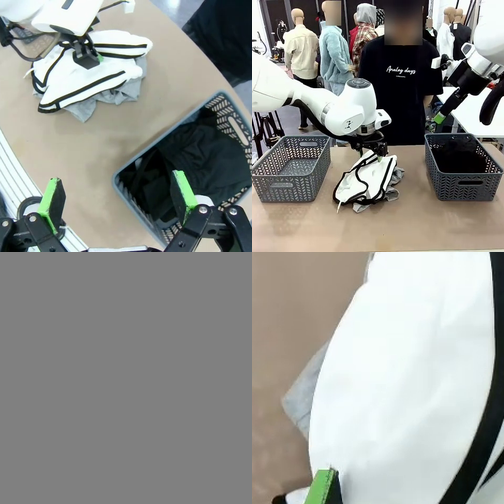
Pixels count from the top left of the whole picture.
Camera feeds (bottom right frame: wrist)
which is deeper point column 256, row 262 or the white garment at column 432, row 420 Point column 256, row 262.
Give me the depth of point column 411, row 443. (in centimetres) About 14.1 centimetres.
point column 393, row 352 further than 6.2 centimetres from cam Yes.
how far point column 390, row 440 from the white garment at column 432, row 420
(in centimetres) About 1.8 centimetres.
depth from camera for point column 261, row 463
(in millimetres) About 279 millimetres.
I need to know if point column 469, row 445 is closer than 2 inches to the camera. No.
